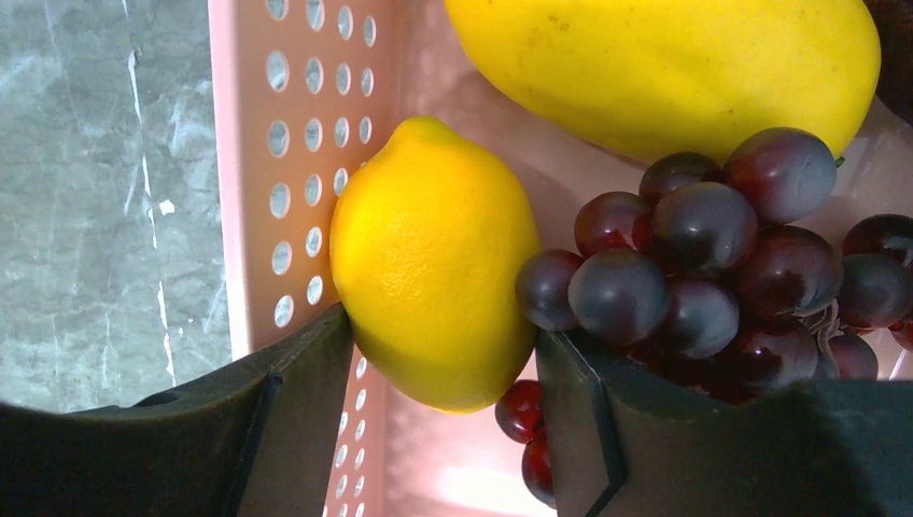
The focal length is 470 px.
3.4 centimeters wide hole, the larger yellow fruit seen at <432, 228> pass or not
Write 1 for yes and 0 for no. 0
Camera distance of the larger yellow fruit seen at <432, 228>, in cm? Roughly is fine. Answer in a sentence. Measured from the camera, the larger yellow fruit seen at <432, 228> is 12 centimeters away.
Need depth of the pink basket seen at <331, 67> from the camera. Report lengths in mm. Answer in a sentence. The range from the camera to the pink basket seen at <331, 67> is 121 millimeters.
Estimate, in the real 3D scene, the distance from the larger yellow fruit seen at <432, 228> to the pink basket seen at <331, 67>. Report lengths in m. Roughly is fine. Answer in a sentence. The distance from the larger yellow fruit seen at <432, 228> to the pink basket seen at <331, 67> is 0.05 meters.
